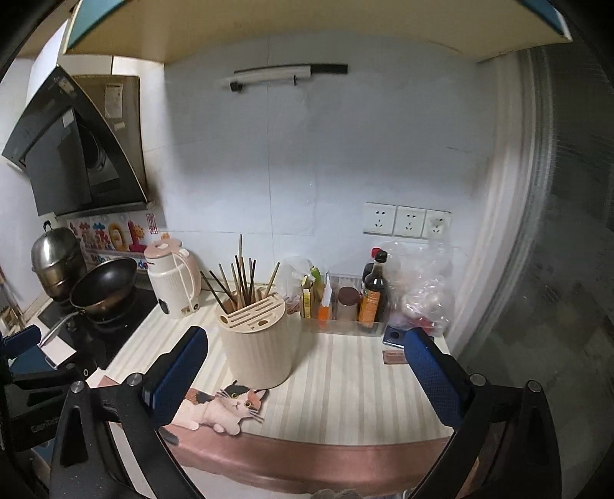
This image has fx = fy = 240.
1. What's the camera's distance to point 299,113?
Roughly 556 mm from the viewpoint.
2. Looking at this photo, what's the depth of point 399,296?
649 mm from the camera.
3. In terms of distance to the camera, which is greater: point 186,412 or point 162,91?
The farther one is point 162,91.
